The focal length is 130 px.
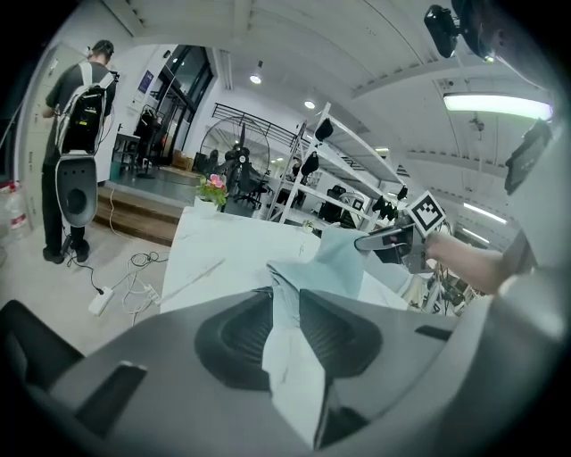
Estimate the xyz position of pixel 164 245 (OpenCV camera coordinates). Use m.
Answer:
(-1.273, 0.220, 1.141)

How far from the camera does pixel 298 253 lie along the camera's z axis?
49.0 cm

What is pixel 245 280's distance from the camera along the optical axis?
0.268m

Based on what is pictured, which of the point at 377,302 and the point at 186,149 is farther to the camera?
the point at 186,149

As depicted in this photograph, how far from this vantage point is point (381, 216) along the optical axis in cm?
196.8

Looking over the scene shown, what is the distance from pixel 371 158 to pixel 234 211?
2297 millimetres

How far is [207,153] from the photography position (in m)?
1.030

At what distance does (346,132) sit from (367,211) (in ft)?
6.004

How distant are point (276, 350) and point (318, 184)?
21.504 feet

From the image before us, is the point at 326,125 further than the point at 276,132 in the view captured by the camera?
No

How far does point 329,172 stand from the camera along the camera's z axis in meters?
2.096

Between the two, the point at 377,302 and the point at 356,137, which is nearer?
the point at 377,302

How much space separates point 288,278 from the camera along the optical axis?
0.312 meters

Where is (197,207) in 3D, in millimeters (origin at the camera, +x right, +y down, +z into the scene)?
(-312, -63, 431)

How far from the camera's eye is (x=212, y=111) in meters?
4.717

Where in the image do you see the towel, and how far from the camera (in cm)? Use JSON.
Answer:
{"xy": [343, 260], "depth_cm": 29.0}

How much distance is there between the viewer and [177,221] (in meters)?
1.406

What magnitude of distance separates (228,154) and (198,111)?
6.091 metres

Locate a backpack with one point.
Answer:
(84,117)
